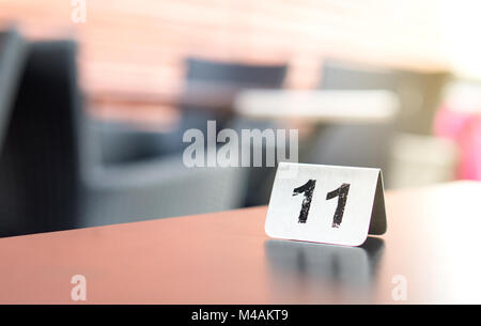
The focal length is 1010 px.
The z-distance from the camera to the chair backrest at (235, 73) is 456.7 cm.
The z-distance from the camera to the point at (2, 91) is 242.7 cm.
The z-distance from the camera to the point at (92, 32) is 459.9 cm.
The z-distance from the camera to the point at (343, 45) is 606.1 cm.
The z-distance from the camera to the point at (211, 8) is 522.1 cm.
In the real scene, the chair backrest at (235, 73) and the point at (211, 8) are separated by 77.5 cm, point to point.
